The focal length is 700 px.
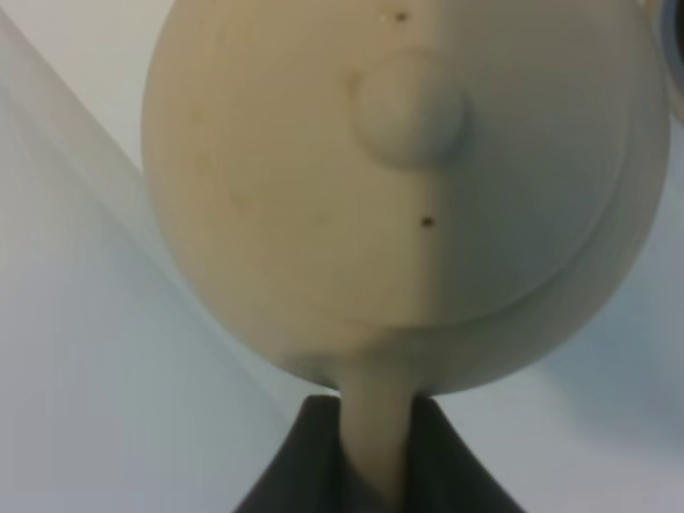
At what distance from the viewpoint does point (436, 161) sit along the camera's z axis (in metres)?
0.094

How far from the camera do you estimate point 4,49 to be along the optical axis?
0.326m

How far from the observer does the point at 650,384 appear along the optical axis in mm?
229

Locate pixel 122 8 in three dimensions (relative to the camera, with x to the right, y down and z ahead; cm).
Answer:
(-8.6, -9.8, 27.9)

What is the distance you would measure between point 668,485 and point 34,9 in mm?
317

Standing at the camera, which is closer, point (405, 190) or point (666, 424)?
point (405, 190)

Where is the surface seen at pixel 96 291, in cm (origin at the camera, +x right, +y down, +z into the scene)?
(-11.7, 1.7, 34.1)

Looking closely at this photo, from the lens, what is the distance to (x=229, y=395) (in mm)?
363

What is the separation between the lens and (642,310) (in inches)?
8.44

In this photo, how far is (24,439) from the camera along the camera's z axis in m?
0.331

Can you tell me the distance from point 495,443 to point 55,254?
21.8cm

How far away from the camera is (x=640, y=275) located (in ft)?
0.682

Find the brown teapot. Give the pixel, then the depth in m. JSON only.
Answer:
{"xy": [402, 180], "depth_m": 0.095}

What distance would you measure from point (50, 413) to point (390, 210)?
28.9 centimetres

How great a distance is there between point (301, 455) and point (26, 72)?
0.303m

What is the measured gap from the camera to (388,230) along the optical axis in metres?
0.095

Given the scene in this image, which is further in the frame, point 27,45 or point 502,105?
point 27,45

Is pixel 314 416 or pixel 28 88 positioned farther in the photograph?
pixel 28 88
